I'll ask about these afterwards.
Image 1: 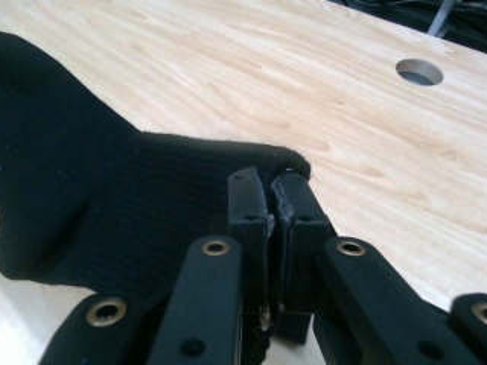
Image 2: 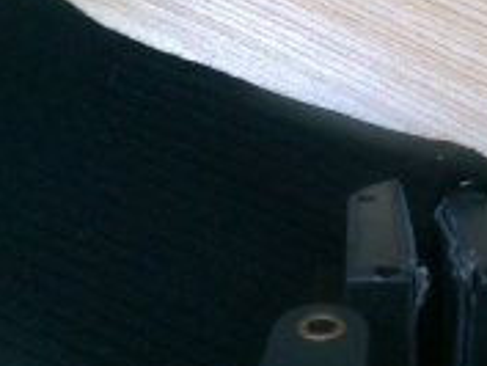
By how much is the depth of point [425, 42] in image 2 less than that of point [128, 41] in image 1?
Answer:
0.242 m
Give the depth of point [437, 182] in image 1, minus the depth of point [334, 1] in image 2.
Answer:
0.121 m
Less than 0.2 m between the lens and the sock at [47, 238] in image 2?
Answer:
Yep
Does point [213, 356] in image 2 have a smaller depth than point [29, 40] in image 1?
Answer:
Yep
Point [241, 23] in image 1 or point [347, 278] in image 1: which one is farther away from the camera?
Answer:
Point [241, 23] in image 1
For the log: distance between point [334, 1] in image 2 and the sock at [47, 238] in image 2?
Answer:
0.091 m
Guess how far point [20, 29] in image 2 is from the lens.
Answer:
0.151 m
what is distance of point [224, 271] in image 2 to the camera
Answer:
0.099 m
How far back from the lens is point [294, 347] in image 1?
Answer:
0.197 m
